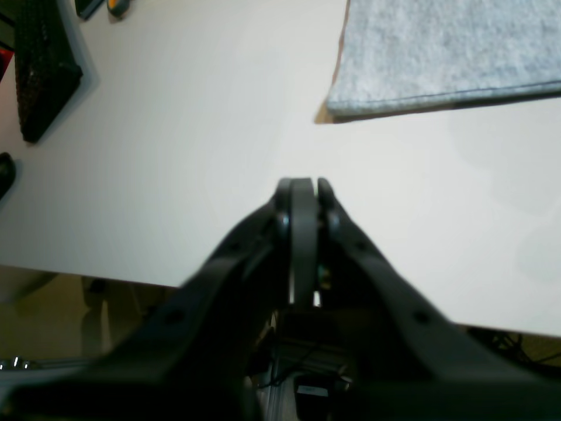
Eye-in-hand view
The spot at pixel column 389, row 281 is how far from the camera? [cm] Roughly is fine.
7 centimetres
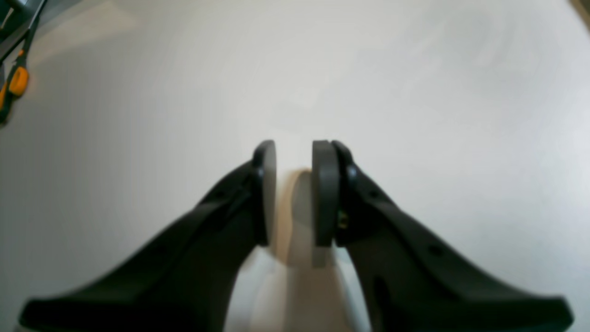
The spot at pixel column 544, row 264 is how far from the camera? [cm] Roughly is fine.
9 centimetres
